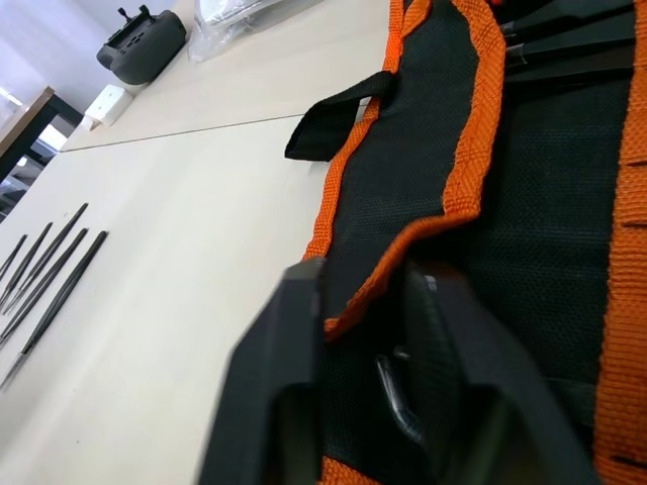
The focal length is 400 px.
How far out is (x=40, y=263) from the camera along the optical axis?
0.362m

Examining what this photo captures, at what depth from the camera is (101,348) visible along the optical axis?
0.730ft

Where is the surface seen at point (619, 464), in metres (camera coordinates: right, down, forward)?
(0.050, 0.038, 0.067)

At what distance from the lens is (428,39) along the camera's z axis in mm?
155

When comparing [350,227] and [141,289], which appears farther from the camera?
[141,289]

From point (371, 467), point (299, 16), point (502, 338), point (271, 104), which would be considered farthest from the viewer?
point (299, 16)

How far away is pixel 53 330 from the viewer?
0.272 metres

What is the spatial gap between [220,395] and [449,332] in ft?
0.126

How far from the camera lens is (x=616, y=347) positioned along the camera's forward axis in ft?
0.244

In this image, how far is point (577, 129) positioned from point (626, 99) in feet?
0.041

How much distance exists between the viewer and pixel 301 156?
18.8 centimetres

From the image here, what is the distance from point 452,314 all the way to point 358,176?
8.5 centimetres

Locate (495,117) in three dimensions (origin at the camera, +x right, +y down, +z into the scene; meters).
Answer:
(0.048, -0.034, 0.111)

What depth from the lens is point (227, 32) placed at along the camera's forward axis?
37.3 cm

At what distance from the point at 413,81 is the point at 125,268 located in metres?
0.212

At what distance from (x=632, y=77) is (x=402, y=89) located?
73mm

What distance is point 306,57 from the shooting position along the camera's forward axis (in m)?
0.273

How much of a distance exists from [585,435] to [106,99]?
0.628 meters

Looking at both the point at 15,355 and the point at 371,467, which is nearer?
the point at 371,467

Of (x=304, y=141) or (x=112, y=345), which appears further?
(x=112, y=345)

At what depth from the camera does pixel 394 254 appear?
0.333 feet

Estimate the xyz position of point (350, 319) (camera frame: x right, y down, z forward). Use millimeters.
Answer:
(6, 20, 100)

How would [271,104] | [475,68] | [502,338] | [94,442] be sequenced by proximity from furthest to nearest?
1. [271,104]
2. [94,442]
3. [475,68]
4. [502,338]
